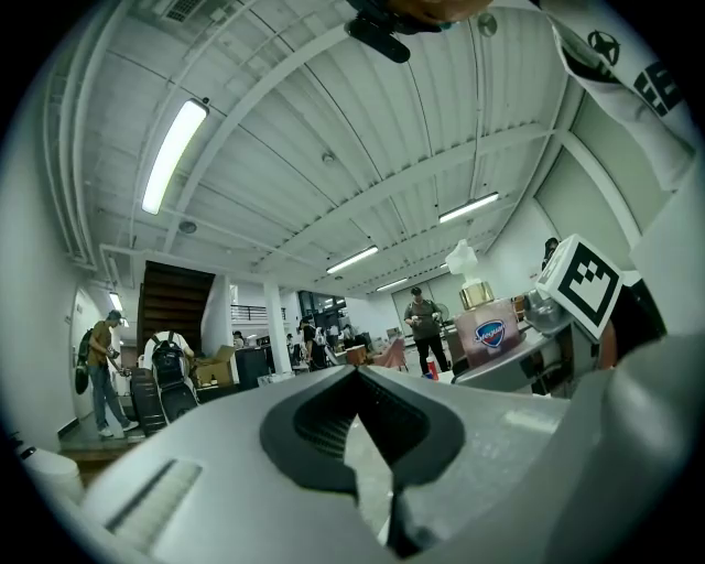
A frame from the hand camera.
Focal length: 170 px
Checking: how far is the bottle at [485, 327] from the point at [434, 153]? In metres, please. 2.34 metres
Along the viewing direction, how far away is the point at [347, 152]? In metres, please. 1.44 metres
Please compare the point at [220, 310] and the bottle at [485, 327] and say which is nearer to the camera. the bottle at [485, 327]
